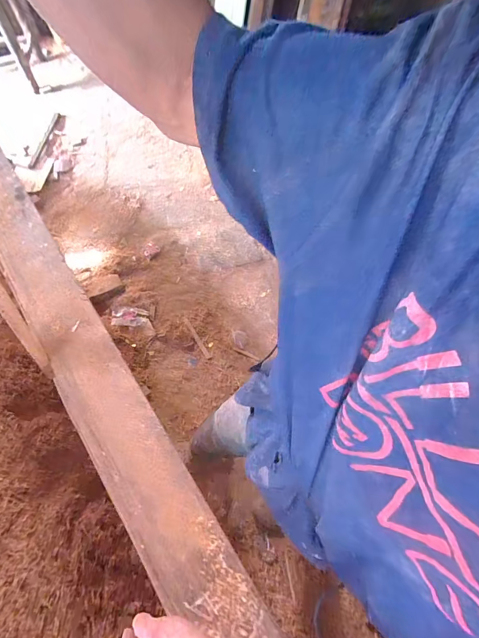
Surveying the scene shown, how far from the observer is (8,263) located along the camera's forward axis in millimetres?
728

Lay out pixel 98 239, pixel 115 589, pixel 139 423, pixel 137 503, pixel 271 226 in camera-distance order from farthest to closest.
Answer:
1. pixel 98 239
2. pixel 115 589
3. pixel 139 423
4. pixel 137 503
5. pixel 271 226

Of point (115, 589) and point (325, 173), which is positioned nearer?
point (325, 173)

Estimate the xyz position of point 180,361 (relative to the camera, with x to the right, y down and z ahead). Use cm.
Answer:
(-28.0, 19.8, 144.5)

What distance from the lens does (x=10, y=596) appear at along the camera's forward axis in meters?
0.583

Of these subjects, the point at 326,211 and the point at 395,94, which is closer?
the point at 395,94

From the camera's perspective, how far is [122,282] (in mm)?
1541

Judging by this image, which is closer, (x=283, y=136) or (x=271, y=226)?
(x=283, y=136)

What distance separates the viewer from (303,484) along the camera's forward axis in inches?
16.92

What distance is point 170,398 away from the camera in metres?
1.349

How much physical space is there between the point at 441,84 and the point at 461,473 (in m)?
0.218

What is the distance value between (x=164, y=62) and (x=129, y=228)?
1.618m

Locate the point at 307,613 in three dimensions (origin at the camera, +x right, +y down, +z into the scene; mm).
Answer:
(194, 898, 978)

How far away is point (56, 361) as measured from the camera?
630mm

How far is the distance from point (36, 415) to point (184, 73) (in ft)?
3.431

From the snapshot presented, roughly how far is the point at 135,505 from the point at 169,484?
6.6cm

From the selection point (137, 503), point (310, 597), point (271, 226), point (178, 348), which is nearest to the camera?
point (271, 226)

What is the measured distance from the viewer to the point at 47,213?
5.479 feet

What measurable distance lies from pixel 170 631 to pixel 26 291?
2.239 feet

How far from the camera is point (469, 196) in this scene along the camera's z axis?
0.200m

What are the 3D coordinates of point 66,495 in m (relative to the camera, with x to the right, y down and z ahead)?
(-0.490, 0.498, 0.837)

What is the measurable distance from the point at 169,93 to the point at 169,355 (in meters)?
1.269

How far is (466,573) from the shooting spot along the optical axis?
0.753 feet
